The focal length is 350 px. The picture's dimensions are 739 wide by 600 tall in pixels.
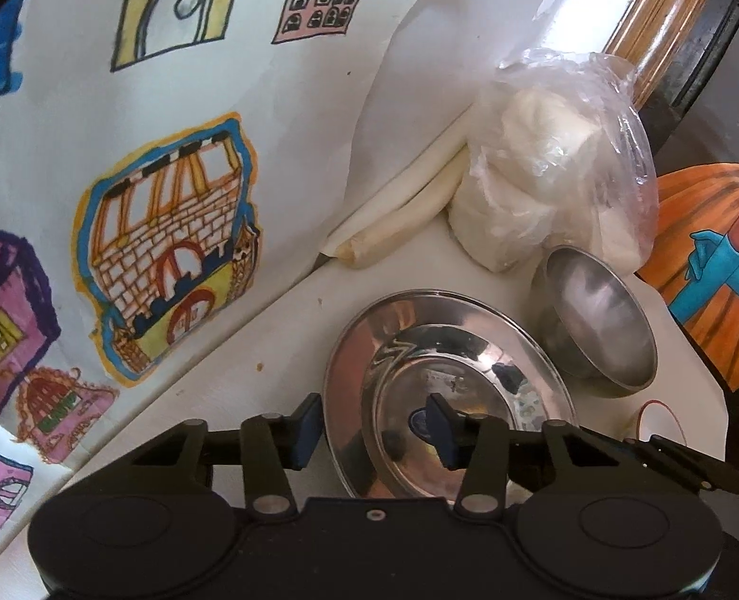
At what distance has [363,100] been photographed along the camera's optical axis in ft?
0.48

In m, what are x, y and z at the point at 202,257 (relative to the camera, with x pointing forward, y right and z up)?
(0.126, -0.064, 0.017)

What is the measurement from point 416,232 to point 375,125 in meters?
0.10

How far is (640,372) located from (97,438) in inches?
13.37

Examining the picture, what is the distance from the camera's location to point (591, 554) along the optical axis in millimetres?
37

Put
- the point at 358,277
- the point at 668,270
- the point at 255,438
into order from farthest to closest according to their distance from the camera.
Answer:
the point at 668,270 → the point at 358,277 → the point at 255,438

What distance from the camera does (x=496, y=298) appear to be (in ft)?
0.84

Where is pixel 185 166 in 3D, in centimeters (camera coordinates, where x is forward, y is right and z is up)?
(9.2, -5.6, 4.1)

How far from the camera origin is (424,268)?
0.24 meters

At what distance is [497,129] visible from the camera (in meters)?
0.21

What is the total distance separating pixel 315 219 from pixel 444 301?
8.9 cm

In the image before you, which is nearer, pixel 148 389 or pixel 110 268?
pixel 110 268

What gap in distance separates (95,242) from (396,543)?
0.10 meters

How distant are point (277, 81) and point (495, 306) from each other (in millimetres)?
210

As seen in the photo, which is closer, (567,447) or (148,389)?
(567,447)

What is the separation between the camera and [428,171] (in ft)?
0.82

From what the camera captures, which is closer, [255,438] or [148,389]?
[255,438]

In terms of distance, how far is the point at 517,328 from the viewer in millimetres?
215

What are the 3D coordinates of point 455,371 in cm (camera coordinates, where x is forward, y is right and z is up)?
(20.5, 5.1, -4.2)

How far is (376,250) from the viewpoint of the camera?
226 mm

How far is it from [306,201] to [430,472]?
0.15m

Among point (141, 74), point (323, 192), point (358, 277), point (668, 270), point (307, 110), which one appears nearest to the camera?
point (141, 74)

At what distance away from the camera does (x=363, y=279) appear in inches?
8.72
